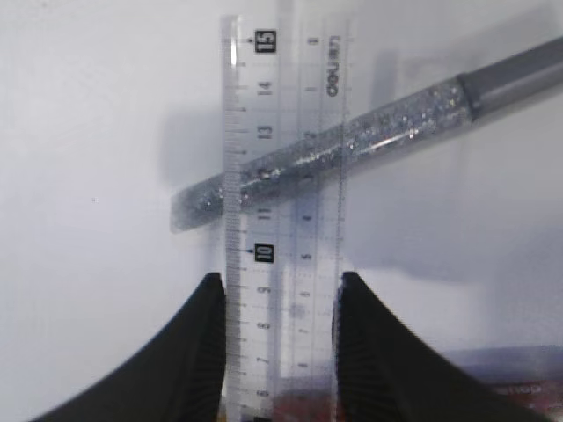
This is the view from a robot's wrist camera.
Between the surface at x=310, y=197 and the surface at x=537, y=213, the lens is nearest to the surface at x=310, y=197.
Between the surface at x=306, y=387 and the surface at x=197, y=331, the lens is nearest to the surface at x=197, y=331.
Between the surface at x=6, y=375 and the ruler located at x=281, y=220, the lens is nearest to the ruler located at x=281, y=220.
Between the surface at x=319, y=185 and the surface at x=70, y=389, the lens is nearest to the surface at x=319, y=185.
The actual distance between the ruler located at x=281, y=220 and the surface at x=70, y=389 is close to 131 mm.
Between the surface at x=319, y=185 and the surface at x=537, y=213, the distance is 73 mm.
